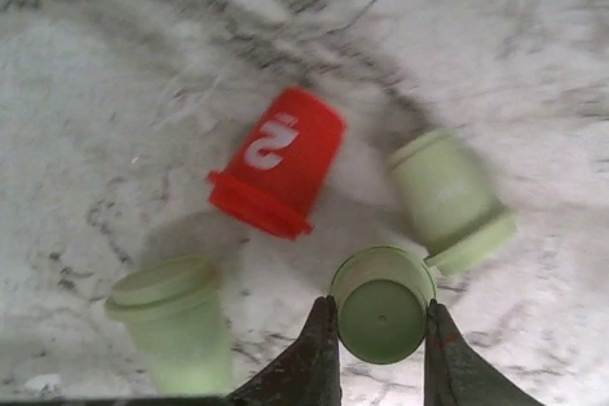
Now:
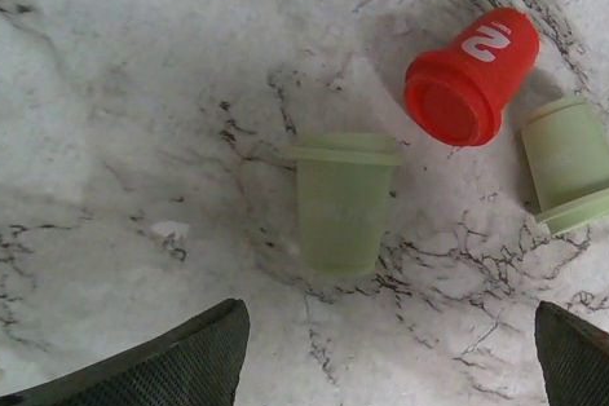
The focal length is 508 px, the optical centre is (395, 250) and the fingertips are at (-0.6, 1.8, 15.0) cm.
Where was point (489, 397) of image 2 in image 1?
out of view
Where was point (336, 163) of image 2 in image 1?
[149, 320]
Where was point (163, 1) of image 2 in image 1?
out of view
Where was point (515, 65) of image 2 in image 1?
[312, 153]
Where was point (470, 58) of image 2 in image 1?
[251, 173]
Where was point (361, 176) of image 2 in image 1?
[179, 315]
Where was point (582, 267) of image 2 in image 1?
[466, 309]
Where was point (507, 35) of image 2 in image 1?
[293, 126]
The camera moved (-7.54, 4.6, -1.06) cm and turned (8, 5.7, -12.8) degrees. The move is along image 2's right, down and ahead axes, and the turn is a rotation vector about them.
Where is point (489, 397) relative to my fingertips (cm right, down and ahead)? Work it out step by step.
Match in image 1: out of view, so can't triangulate
Estimated depth: about 19.4 cm
Right of the camera = (x - centre x) * depth / focal length = (489 - 395) * 19.4 / 508 = 3.6 cm
Down from the camera = (y - centre y) * depth / focal length = (397 - 250) * 19.4 / 508 = 5.6 cm
Offset = (right, down, depth) - fingertips = (3.6, 5.6, 19.4) - (-0.6, 1.8, 15.0) = (4.2, 3.8, 4.4) cm
Between the fingers? no
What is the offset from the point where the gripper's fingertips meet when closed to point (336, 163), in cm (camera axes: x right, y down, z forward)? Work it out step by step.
Match in image 1: (149, 320)
Lens distortion: small
Without the rotation = (149, 320) rotated by (-8, -5.7, 12.8) degrees = (58, 332)
Parallax in x = 58 - 336 = -278 px
Pixels from centre = 58 - 395 = -337 px
Depth = (focal length * move right - pixels from centre * move ahead) / parallax = (508 * (-7.54) - (-337) * (-1.06)) / (-278) = (-3830.32 - 357.22) / (-278) = -4187.54 / (-278) = 15.1 cm
Right of the camera = (x - centre x) * depth / focal length = (336 - 395) * 15.1 / 508 = -1.8 cm
Down from the camera = (y - centre y) * depth / focal length = (163 - 250) * 15.1 / 508 = -2.6 cm
Offset = (right, down, depth) - fingertips = (-1.8, -2.6, 15.1) - (-0.6, 1.8, 15.0) = (-1.2, -4.4, 0.1) cm
Between the fingers? no
